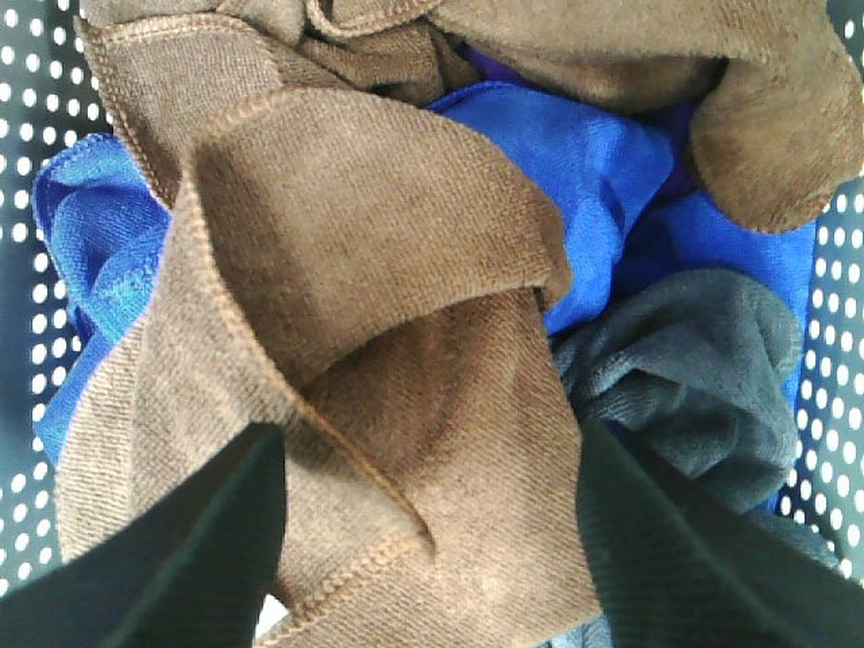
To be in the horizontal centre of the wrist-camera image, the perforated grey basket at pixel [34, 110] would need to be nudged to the right.
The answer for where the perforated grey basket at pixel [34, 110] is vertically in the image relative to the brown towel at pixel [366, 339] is up.
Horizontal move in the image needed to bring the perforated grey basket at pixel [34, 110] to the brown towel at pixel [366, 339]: right.
